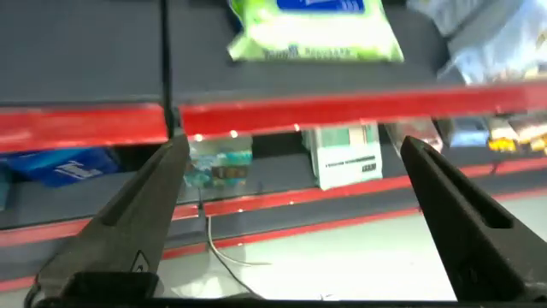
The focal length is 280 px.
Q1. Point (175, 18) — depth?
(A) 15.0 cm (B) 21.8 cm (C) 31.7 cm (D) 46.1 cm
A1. C

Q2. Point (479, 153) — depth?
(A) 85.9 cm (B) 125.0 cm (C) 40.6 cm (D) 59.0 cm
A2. A

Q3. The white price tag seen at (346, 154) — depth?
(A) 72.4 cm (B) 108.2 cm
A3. A

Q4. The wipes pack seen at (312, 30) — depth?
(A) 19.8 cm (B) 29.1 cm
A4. B

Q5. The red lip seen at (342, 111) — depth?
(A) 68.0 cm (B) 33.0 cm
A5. B

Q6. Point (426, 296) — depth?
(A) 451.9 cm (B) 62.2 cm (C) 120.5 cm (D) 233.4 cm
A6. C

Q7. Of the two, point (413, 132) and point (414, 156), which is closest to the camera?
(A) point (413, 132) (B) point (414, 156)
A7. B

